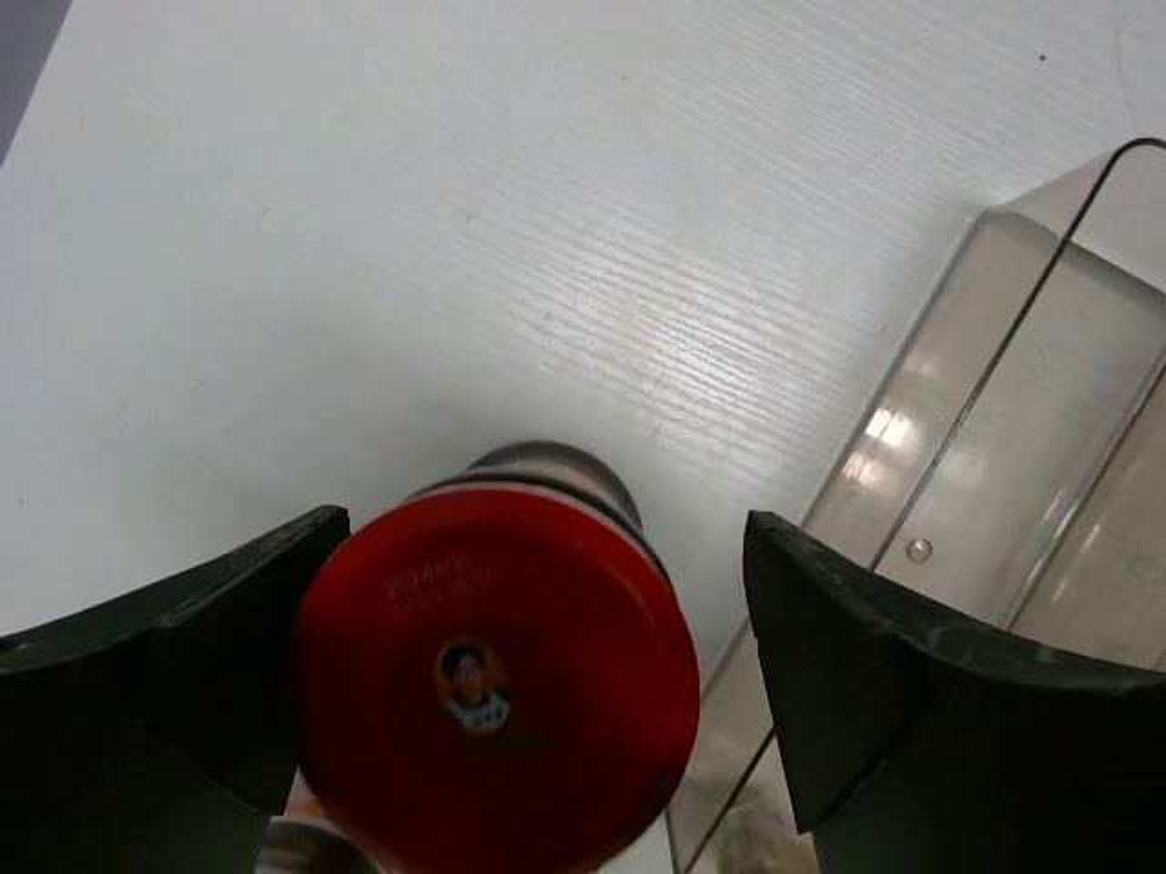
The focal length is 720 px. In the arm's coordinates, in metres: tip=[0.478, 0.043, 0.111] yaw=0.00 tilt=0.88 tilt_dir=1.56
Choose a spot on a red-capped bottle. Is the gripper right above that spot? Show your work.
Red-capped bottle: at (492, 701)
Spot straight below the gripper: (543, 524)
Error right in the picture ≈ -0.006 m
Error up in the picture ≈ -0.020 m
Picture right, in the arm's axes = (cos(yaw), sin(yaw)) = (cos(0.00), sin(0.00)) = (1.000, 0.000)
Picture up, in the arm's axes = (-sin(yaw), cos(yaw)) = (0.000, 1.000)
Move = error right × picture right + error up × picture up = -0.006 × (1.000, 0.000) + (-0.020) × (0.000, 1.000) = (-0.006, -0.020) m
New position = tip + move = (0.478, 0.043) + (-0.006, -0.020) = (0.472, 0.023) m
Length of the move = √((-0.006)² + (-0.020)²) = 0.021 m
Lined up (within 0.02 m)? 0.021 ≥ 0.02, so no
